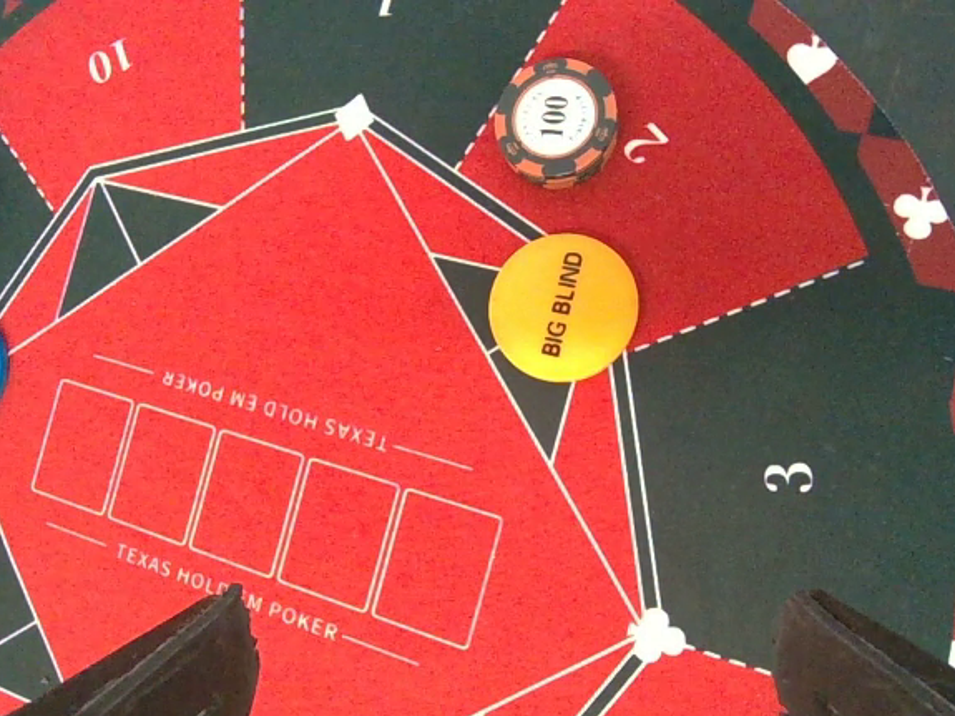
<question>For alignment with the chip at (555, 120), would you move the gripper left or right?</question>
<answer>Should be right.</answer>
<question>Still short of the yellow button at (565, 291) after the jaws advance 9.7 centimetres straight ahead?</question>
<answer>yes</answer>
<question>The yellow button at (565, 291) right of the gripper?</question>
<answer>yes</answer>
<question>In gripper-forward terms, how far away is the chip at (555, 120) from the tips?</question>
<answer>The chip at (555, 120): 6.2 inches.</answer>
